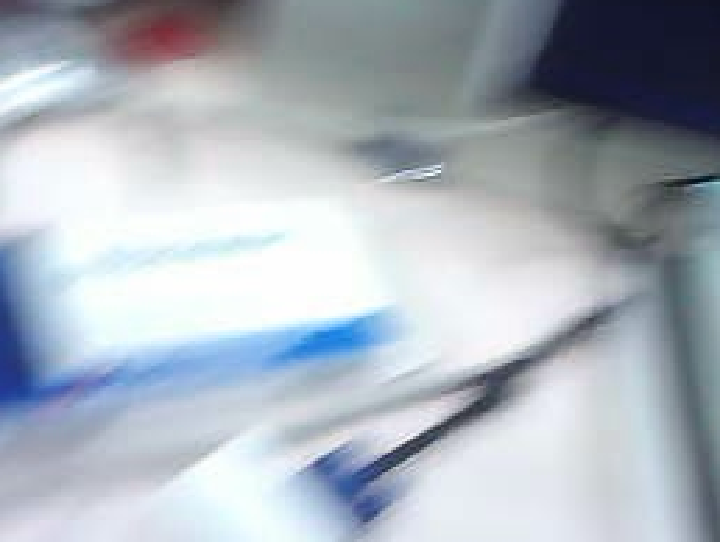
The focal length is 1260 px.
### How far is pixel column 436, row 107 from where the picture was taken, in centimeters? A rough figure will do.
67 cm.

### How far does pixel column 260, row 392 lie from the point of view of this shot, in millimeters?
Maybe 528 mm.

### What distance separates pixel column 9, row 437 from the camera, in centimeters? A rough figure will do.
Somewhere near 49 cm.

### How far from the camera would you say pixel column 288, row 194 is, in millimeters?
It's roughly 646 mm from the lens.

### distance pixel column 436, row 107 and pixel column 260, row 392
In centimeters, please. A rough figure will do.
~21 cm

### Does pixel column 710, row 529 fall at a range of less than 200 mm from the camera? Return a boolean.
False

